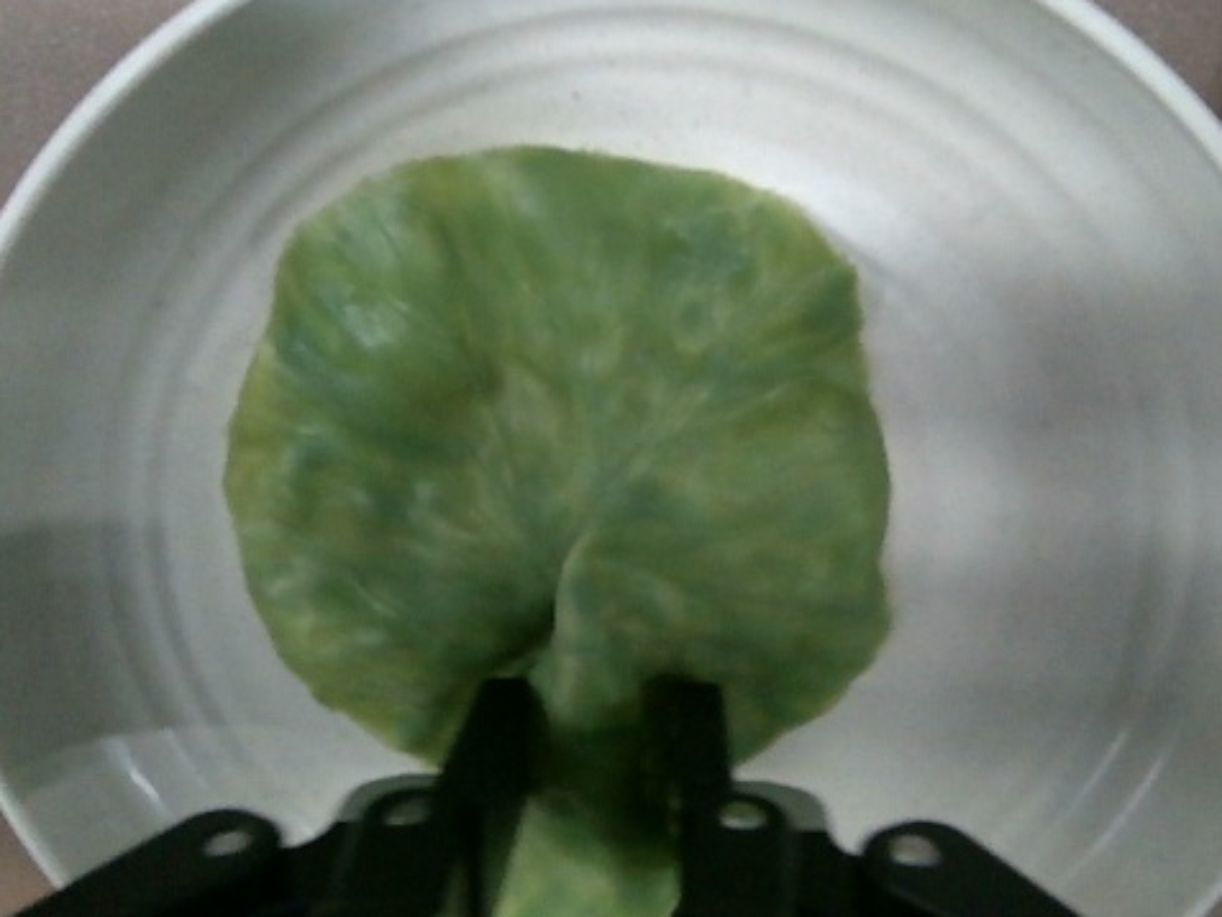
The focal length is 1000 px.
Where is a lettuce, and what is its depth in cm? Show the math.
Pixel: (567, 423)
Opposite edges: (343, 197), (792, 729)
Apparent size = sqrt((792 - 343)**2 + (729 - 197)**2) = 696 px
Physical size ~ 9.9 cm
Distance from the camera = focal length * physical size / apparent size = 1000 * 9.9 / 696 = 14.2 cm
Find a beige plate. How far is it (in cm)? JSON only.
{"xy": [1092, 388], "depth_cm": 13.8}
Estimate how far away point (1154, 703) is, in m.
0.15
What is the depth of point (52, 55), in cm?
13.6
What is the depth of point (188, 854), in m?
0.11
